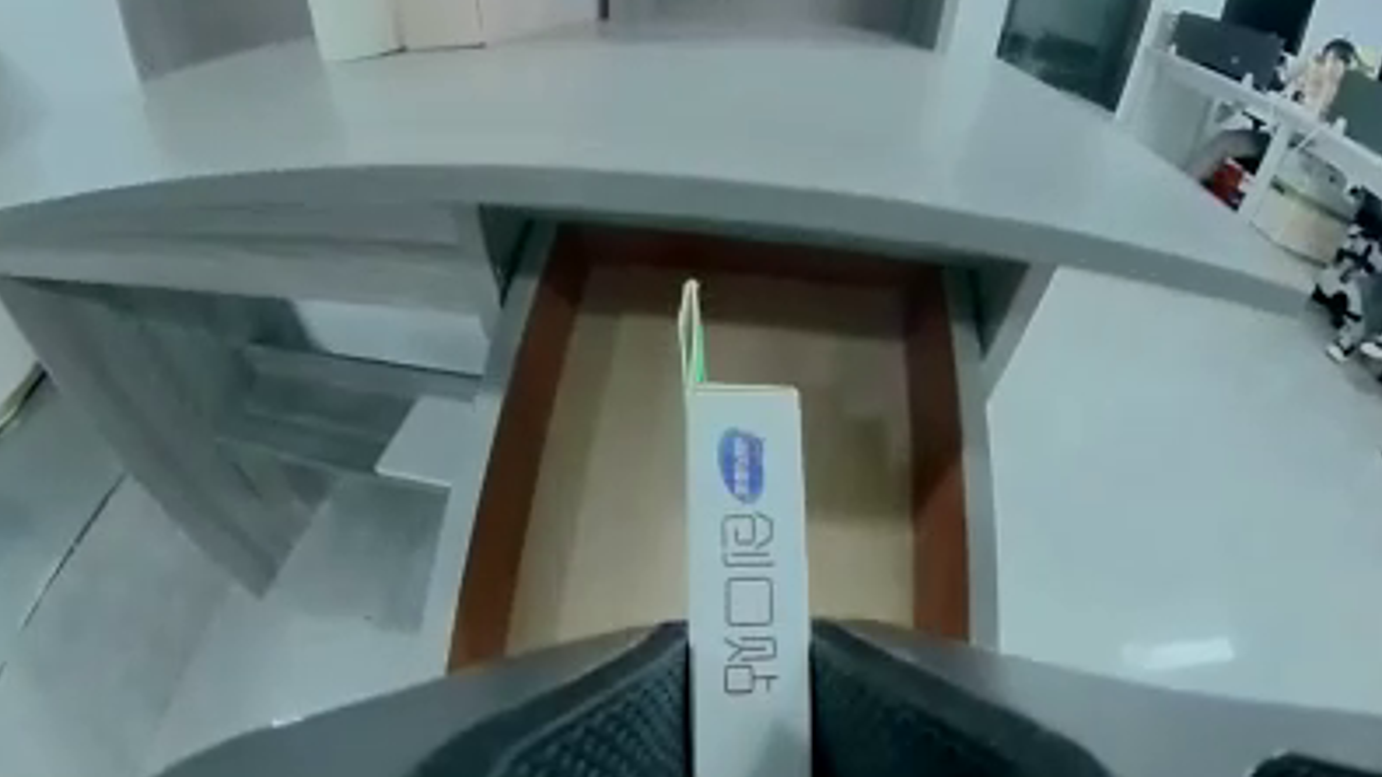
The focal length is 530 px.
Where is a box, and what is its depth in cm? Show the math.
Location: (743, 435)
Edges: (687, 615), (806, 611)
Apparent size = sqrt((806 - 687)^2 + (615 - 611)^2) = 119 px
True size: about 2.5 cm
Distance from the camera = focal length * true size / apparent size = 530 * 2.5 / 119 = 11.1 cm
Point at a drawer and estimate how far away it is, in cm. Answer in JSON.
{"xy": [579, 502], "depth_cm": 23.1}
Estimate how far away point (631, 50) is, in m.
0.257
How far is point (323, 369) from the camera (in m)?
0.676
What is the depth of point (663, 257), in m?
0.281
